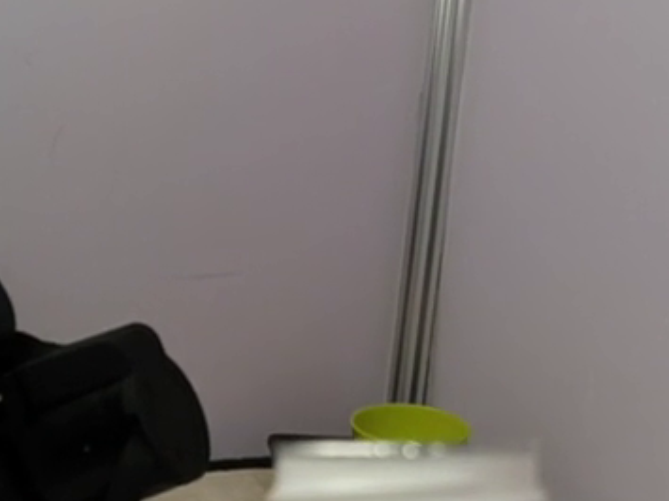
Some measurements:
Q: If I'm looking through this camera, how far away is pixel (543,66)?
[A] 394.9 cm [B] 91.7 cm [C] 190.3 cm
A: B
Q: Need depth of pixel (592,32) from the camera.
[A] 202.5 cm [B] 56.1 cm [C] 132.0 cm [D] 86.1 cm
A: D
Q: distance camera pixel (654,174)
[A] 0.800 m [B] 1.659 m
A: A
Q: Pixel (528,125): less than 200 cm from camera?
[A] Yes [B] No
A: A
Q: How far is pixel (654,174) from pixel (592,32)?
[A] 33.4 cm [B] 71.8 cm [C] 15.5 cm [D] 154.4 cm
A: C
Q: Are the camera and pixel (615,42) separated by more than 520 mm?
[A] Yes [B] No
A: A
